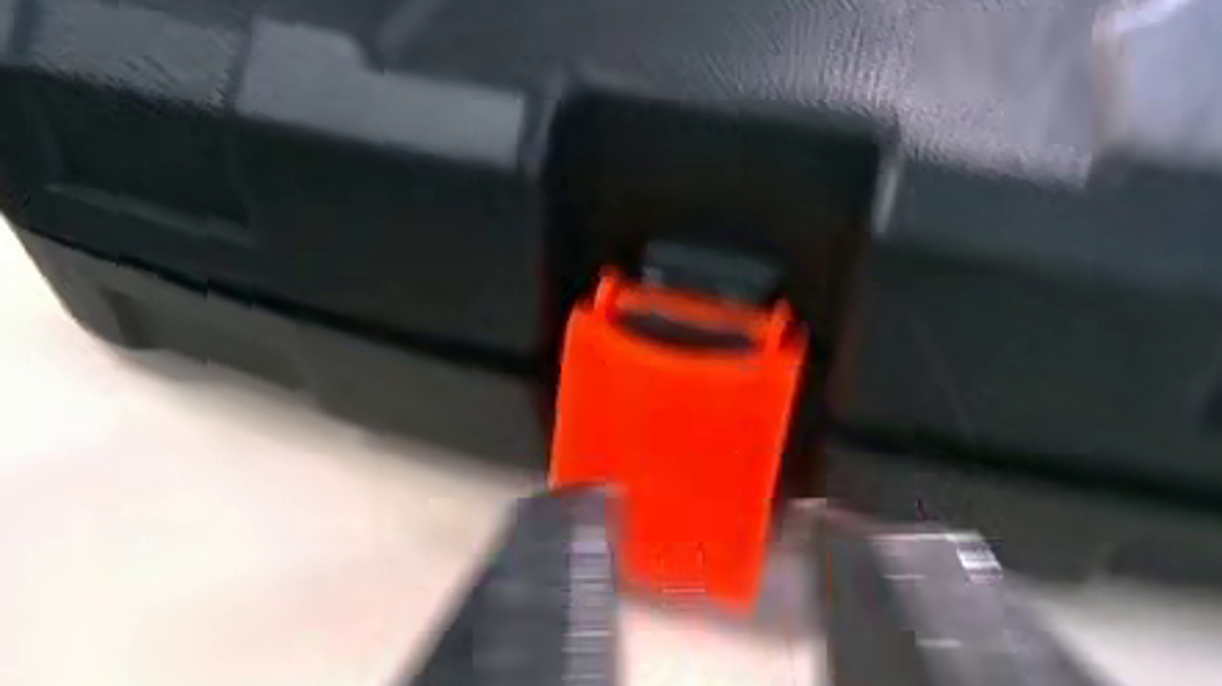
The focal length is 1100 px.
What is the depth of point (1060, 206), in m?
0.112
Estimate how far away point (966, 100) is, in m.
0.120
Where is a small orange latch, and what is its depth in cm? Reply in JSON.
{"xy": [678, 394], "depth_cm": 12.8}
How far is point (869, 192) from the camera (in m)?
0.117
